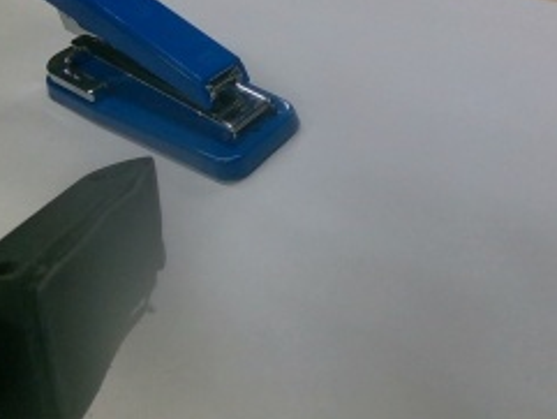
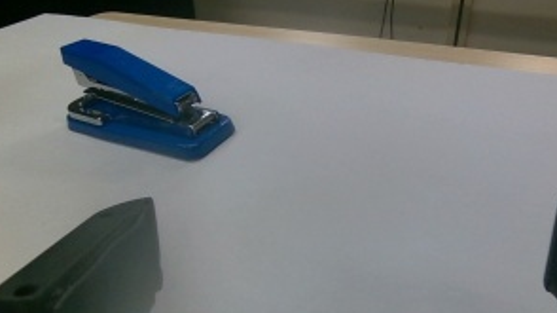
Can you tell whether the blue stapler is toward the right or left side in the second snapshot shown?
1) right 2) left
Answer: 2
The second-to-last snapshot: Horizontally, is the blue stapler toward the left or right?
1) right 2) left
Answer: 2
